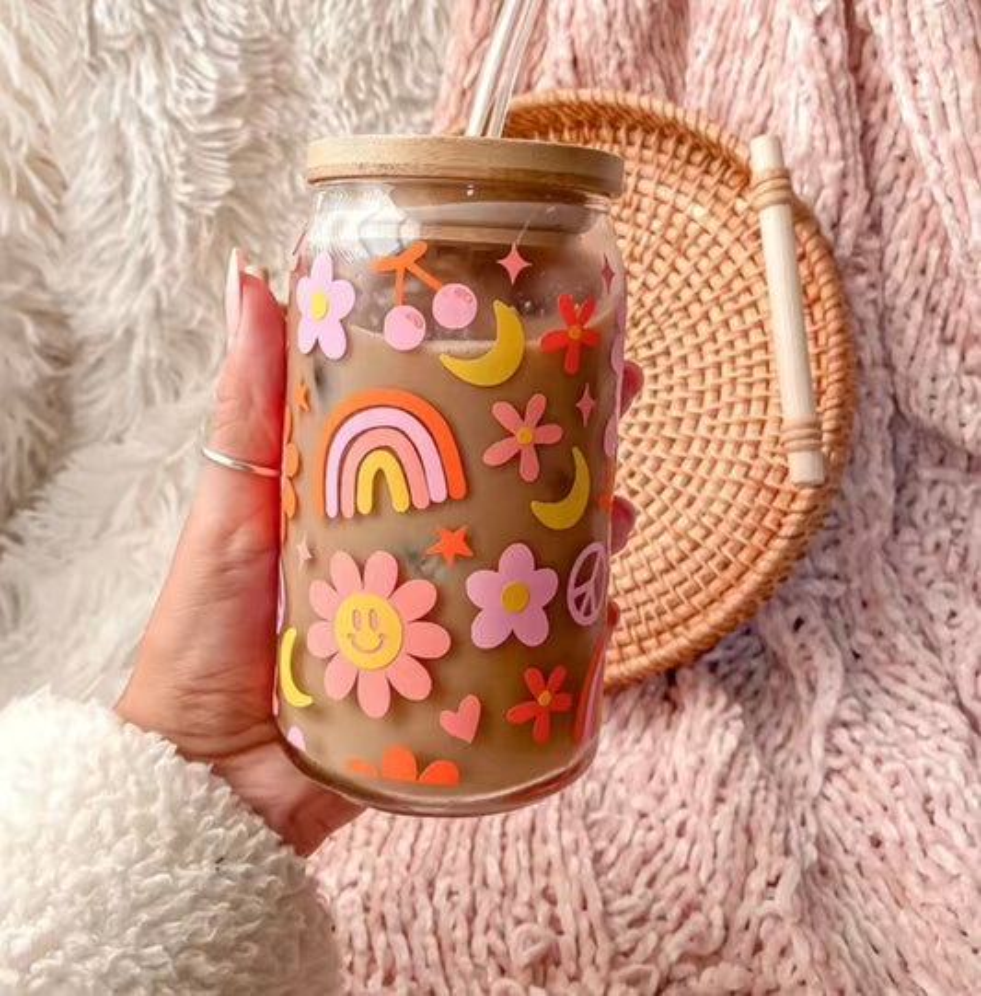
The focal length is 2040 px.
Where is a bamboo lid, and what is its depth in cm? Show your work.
Position in the image: (466, 161)
Edge pixels: (308, 153), (621, 168)
Apparent size = sqrt((621 - 308)**2 + (168 - 153)**2) = 313 px
True size ~ 6.6 cm
Depth = focal length * true size / apparent size = 2040 * 6.6 / 313 = 43.0 cm
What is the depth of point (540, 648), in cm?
45.4
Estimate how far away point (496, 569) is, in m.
0.45
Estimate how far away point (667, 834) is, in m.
0.63
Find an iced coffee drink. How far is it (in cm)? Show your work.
Position in the image: (451, 470)
Edge pixels: (435, 812), (462, 138)
Apparent size = sqrt((462 - 435)**2 + (812 - 138)**2) = 675 px
True size ~ 14.7 cm
Depth = focal length * true size / apparent size = 2040 * 14.7 / 675 = 44.4 cm
